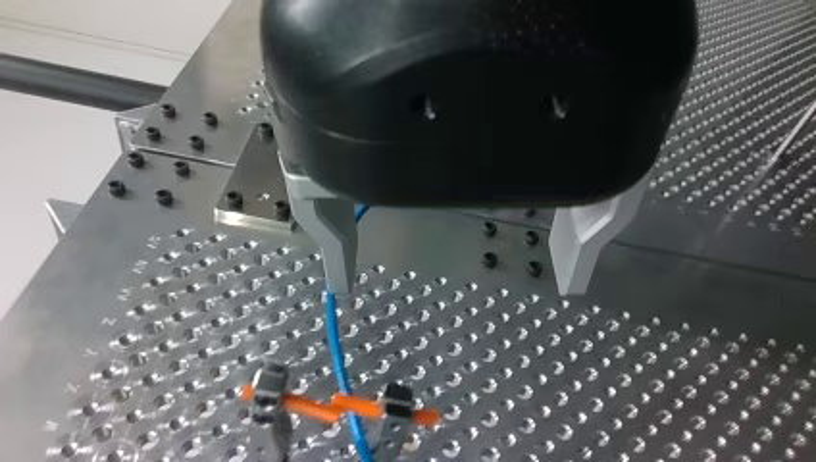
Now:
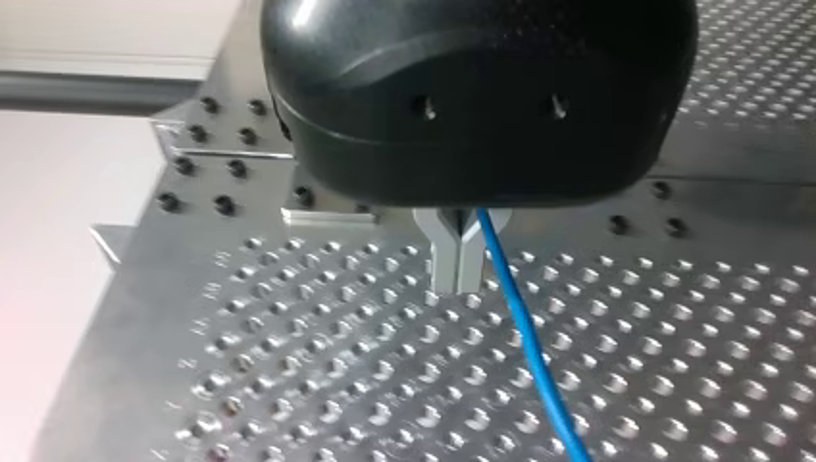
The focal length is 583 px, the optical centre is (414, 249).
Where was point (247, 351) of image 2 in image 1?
[160, 318]
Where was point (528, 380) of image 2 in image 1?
[386, 370]
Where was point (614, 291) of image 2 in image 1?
[473, 311]
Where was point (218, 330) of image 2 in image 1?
[139, 298]
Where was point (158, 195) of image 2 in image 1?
[110, 182]
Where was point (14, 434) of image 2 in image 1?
out of view
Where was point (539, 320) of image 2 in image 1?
[407, 325]
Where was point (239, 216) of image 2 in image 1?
[176, 209]
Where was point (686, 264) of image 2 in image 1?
[535, 298]
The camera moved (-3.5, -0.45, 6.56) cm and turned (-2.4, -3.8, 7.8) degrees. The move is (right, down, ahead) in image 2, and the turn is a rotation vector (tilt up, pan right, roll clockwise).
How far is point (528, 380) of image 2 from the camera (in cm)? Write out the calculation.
Match in image 1: (386, 370)
Lens distortion: small
Without the rotation = (386, 370) rotated by (2.4, 3.8, -7.8) degrees = (440, 345)
Disparity in x = 440 − 528 = -88 px
Pixels from centre = 440 − 414 = 26 px
Depth = (focal length × move right − pixels from centre × move ahead) ÷ disparity = (583 × (-3.5) − 26 × 6.56) ÷ (-88) = (-2040.5 − 170.56) ÷ (-88) = -2211.06 ÷ (-88) = 25.1 cm
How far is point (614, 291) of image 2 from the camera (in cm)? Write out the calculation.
Match in image 1: (473, 311)
Lens distortion: small
Without the rotation = (473, 311) rotated by (2.4, 3.8, -7.8) degrees = (518, 276)
Disparity in x = 518 − 614 = -96 px
Pixels from centre = 518 − 414 = 104 px
Depth = (focal length × move right − pixels from centre × move ahead) ÷ disparity = (583 × (-3.5) − 104 × 6.56) ÷ (-96) = (-2040.5 − 682.24) ÷ (-96) = -2722.74 ÷ (-96) = 28.4 cm
